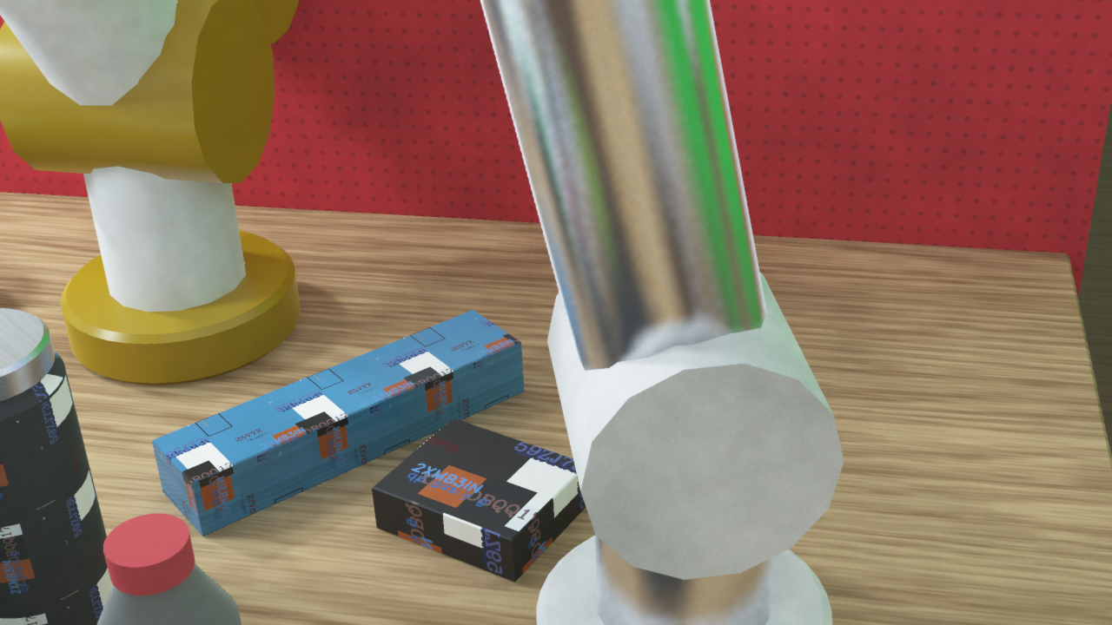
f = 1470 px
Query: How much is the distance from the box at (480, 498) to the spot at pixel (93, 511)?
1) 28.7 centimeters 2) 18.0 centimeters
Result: 2) 18.0 centimeters
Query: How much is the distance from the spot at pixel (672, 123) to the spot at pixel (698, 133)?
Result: 1.2 centimeters.
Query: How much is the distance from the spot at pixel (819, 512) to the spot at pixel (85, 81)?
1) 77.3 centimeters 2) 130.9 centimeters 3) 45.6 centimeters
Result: 3) 45.6 centimeters
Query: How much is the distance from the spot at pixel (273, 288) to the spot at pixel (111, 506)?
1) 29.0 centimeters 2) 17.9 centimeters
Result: 2) 17.9 centimeters
